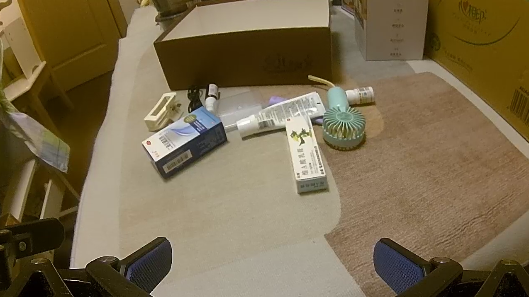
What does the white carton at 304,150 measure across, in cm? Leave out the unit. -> 3.8
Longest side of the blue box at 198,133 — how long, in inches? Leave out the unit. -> 4.7
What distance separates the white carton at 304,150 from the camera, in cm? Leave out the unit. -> 41.7
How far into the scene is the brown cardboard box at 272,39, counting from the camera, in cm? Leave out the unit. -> 51.3
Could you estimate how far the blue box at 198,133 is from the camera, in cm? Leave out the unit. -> 45.3
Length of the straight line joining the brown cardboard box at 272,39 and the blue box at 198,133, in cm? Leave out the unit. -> 21.4
